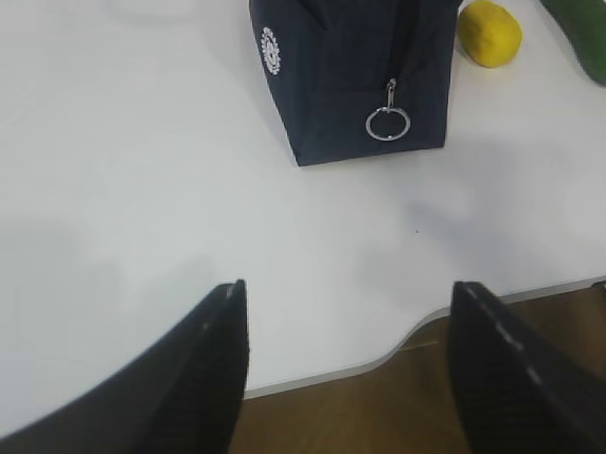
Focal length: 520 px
Left or right: where is the cucumber relative to the jaws?
Answer:
right
How far to go forward till I'm level with the cucumber?
Answer:
14.2 in
The bag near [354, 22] — how much sideways and how much up or down to line up?
Answer:
right 0.2 in, up 2.2 in
To line the hand up with the lemon, how far left or right, and how far up or down?
Answer:
right 4.7 in, up 1.5 in
